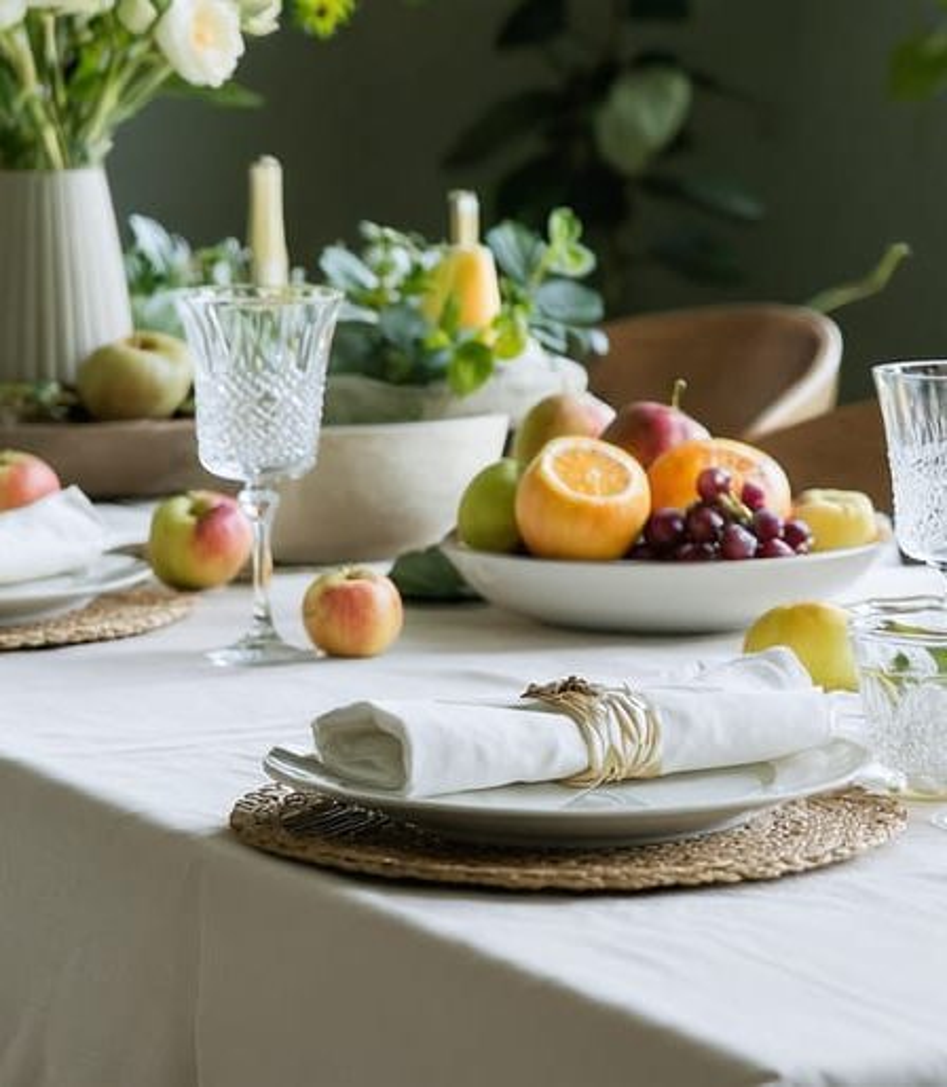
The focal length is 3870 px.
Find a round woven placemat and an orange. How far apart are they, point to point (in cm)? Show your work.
Round woven placemat: at (567, 868), depth ≈ 169.7 cm
Orange: at (717, 455), depth ≈ 233.5 cm
Gap in the image plane ≈ 22.2 cm
Depth gap = 233.5 − 169.7 = 63.8 cm
Straight-line distance = √(gap in the image plane² + depth gap²) = √(22.2² + 63.8²) = 67.6 cm
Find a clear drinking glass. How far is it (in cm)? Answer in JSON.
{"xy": [258, 413], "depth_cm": 223.1}
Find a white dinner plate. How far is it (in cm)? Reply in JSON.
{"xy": [595, 806], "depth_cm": 172.8}
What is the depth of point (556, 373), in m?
2.917
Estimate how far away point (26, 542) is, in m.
2.352
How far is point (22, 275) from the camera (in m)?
2.983
